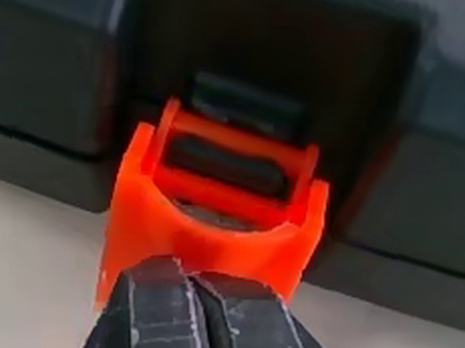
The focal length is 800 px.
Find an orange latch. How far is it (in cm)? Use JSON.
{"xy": [272, 240], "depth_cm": 10.2}
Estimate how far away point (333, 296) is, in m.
0.140
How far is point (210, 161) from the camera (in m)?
0.111
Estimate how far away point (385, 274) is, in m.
0.121
